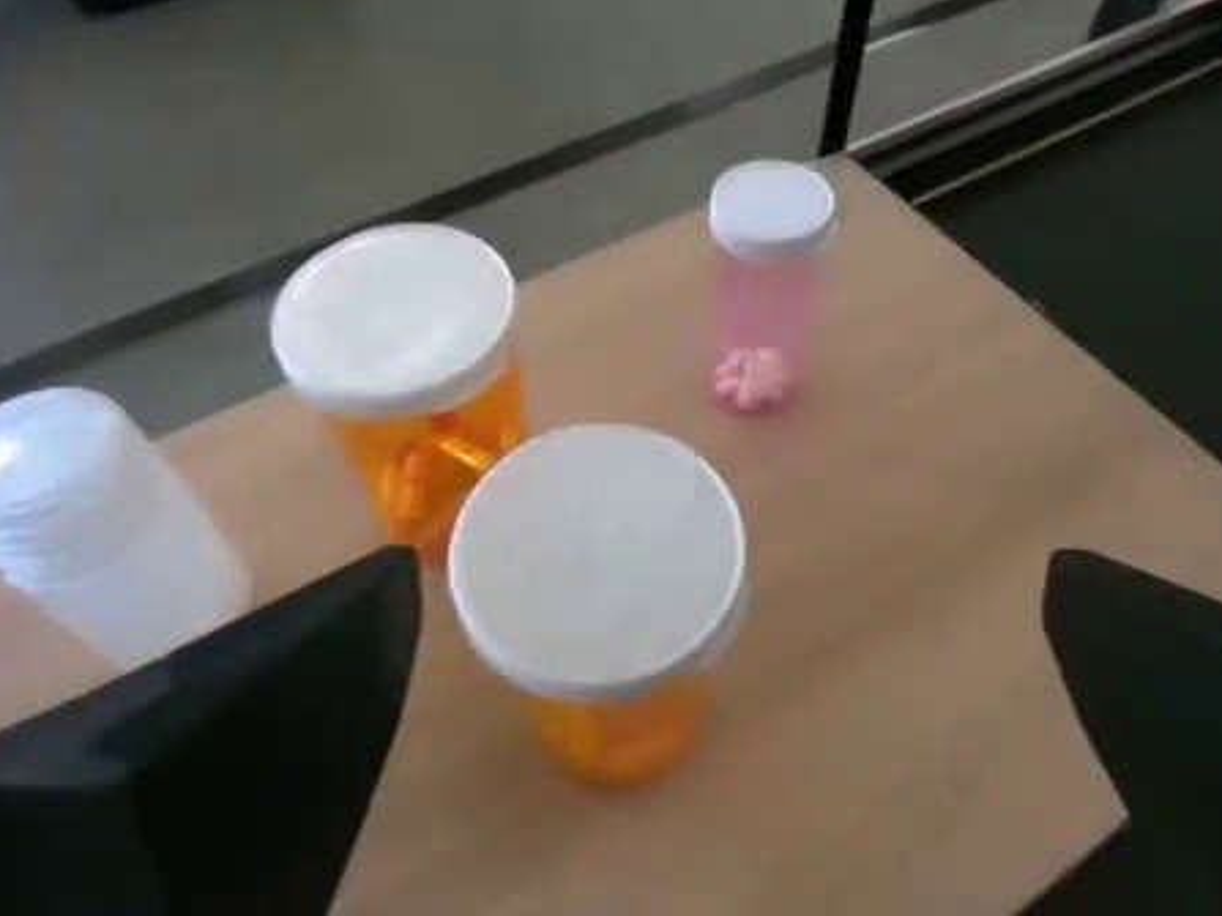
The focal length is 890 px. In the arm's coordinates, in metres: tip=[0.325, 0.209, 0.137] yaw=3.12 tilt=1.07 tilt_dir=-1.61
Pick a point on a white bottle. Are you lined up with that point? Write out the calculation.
White bottle: at (64, 509)
Where the gripper would land if it went straight down: (725, 661)
Offset right in the image ≈ -0.111 m
Offset up in the image ≈ 0.030 m
Image right, in the arm's axes = (cos(yaw), sin(yaw)) = (cos(3.12), sin(3.12)) = (-1.000, 0.022)
Image up, in the arm's axes = (-sin(yaw), cos(yaw)) = (-0.022, -1.000)
Move = offset right × image right + offset up × image up = -0.111 × (-1.000, 0.022) + 0.030 × (-0.022, -1.000) = (0.110, -0.032) m
New position = tip + move = (0.325, 0.209) + (0.110, -0.032) = (0.435, 0.177) m
Length of the move = √(0.110² + (-0.032)²) = 0.115 m
Lined up (within 0.02 m)? 0.115 ≥ 0.02, so no
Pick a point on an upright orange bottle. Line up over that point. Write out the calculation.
Upright orange bottle: at (600, 589)
Where the gripper would land if it went straight down: (725, 661)
Offset right in the image ≈ -0.018 m
Offset up in the image ≈ 0.010 m
Image right, in the arm's axes = (cos(yaw), sin(yaw)) = (cos(3.12), sin(3.12)) = (-1.000, 0.022)
Image up, in the arm's axes = (-sin(yaw), cos(yaw)) = (-0.022, -1.000)
Move = offset right × image right + offset up × image up = -0.018 × (-1.000, 0.022) + 0.010 × (-0.022, -1.000) = (0.018, -0.010) m
New position = tip + move = (0.325, 0.209) + (0.018, -0.010) = (0.343, 0.199) m
Length of the move = √(0.018² + (-0.010)²) = 0.021 m
Lined up already (within 0.02 m)? 0.021 ≥ 0.02, so no
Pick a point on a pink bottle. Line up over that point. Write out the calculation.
Pink bottle: at (766, 291)
Where the gripper would land if it went straight down: (725, 661)
Offset right in the image ≈ 0.014 m
Offset up in the image ≈ 0.095 m
Image right, in the arm's axes = (cos(yaw), sin(yaw)) = (cos(3.12), sin(3.12)) = (-1.000, 0.022)
Image up, in the arm's axes = (-sin(yaw), cos(yaw)) = (-0.022, -1.000)
Move = offset right × image right + offset up × image up = 0.014 × (-1.000, 0.022) + 0.095 × (-0.022, -1.000) = (-0.016, -0.095) m
New position = tip + move = (0.325, 0.209) + (-0.016, -0.095) = (0.309, 0.114) m
Length of the move = √((-0.016)² + (-0.095)²) = 0.096 m
Lined up already (within 0.02 m)? 0.096 ≥ 0.02, so no
